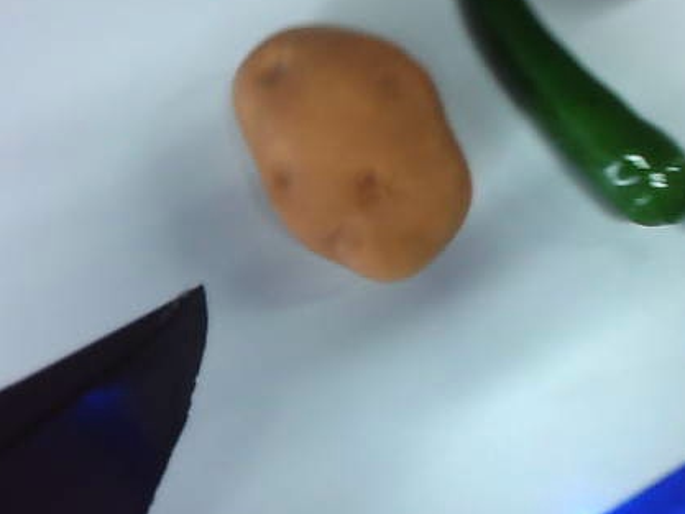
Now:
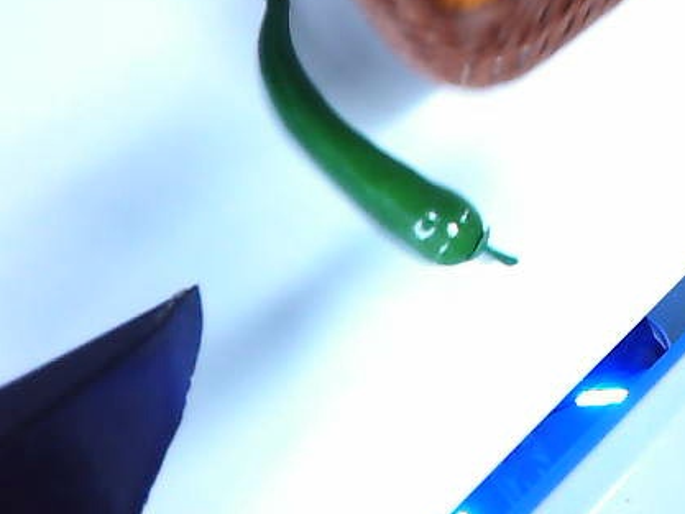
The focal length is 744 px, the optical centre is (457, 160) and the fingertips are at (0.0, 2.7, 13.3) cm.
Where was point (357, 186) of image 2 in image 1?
[547, 107]
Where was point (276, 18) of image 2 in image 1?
out of view
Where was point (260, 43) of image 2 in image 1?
out of view
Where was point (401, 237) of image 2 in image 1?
[591, 179]
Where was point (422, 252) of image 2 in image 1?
[614, 202]
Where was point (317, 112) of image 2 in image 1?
[513, 13]
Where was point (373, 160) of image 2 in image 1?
[571, 80]
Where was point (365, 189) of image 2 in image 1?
[556, 112]
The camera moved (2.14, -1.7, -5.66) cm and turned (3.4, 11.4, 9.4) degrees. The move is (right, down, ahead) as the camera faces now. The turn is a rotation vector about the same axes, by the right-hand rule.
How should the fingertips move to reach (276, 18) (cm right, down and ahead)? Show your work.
In image 1: out of view, so can't triangulate
Depth ≈ 34.4 cm
Right of the camera = (x - centre x) * depth / focal length = (276 - 457) * 34.4 / 744 = -8.4 cm
Down from the camera = (y - centre y) * depth / focal length = (18 - 160) * 34.4 / 744 = -6.6 cm
Offset = (right, down, depth) - fingertips = (-8.4, -6.6, 34.4) - (0.0, 2.7, 13.3) = (-8.4, -9.3, 21.1) cm
Between the fingers? no
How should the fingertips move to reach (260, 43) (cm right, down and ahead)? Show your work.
In image 1: out of view, so can't triangulate
Depth ≈ 34.0 cm
Right of the camera = (x - centre x) * depth / focal length = (260 - 457) * 34.0 / 744 = -9.0 cm
Down from the camera = (y - centre y) * depth / focal length = (43 - 160) * 34.0 / 744 = -5.3 cm
Offset = (right, down, depth) - fingertips = (-9.0, -5.3, 34.0) - (0.0, 2.7, 13.3) = (-9.0, -8.0, 20.7) cm
Between the fingers? no
